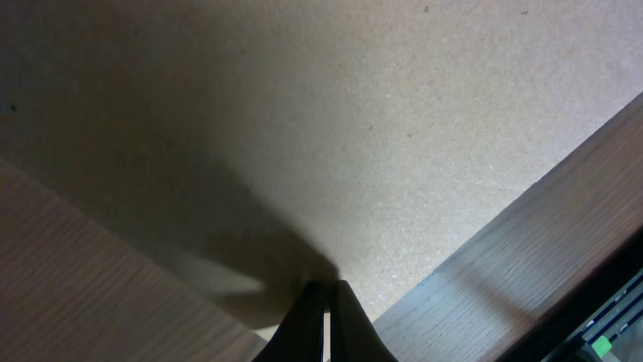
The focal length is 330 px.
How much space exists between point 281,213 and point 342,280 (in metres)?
0.026

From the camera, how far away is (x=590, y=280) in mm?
288

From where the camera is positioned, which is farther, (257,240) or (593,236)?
(593,236)

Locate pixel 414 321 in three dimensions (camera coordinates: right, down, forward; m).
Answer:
(0.069, 0.107, 0.249)

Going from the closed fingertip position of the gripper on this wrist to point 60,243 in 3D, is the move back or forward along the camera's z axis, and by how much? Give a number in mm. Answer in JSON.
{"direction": "forward", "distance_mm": 73}

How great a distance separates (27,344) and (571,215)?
0.375 meters

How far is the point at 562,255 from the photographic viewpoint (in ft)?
0.883

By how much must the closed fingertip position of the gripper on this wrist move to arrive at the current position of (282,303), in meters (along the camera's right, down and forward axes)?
(-0.011, 0.003, 0.002)

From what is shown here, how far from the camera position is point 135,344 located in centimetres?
19.6

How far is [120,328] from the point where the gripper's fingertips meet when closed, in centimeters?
16.2

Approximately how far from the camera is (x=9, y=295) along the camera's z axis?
0.170 meters

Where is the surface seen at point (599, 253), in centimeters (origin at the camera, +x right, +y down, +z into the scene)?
(23.9, 6.3, 28.0)

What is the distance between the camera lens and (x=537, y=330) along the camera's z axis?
29.1 cm

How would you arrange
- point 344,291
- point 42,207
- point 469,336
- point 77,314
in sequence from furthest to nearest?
point 469,336
point 77,314
point 42,207
point 344,291

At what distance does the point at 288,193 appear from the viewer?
0.088 meters

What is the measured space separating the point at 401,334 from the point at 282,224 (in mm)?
204

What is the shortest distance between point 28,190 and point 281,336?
6.62 inches

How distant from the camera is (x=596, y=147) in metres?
0.242

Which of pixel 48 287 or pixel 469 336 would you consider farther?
pixel 469 336

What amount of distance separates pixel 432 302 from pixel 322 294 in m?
0.192

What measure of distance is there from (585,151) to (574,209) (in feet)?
0.156

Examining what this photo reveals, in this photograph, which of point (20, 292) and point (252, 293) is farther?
point (20, 292)

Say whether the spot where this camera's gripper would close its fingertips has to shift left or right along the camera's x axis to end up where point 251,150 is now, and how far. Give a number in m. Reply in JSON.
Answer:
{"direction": "left", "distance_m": 0.018}

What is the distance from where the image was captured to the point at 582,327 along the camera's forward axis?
27.4 centimetres

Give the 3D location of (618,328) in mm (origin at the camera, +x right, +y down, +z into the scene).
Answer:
(263, 131, 289)

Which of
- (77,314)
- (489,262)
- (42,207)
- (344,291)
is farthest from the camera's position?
(489,262)

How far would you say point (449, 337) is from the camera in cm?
26.5
